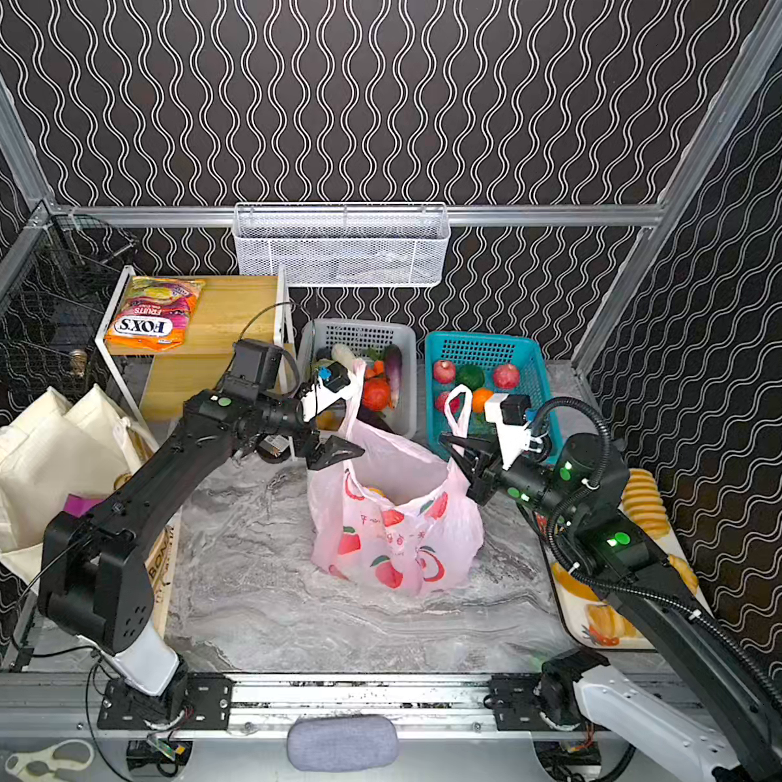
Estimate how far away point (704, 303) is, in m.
0.85
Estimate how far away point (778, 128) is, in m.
0.72
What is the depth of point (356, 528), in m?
0.78
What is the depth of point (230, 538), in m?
0.93
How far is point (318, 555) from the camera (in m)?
0.85
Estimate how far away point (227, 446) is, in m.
0.59
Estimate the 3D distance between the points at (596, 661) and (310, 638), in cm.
42.7
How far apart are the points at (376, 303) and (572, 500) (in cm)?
71.8
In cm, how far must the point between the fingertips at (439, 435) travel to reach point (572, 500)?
20.0
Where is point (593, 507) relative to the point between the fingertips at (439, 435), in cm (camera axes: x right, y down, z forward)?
13.3, 7.2, -15.9
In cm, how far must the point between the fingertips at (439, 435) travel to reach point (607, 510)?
22.6
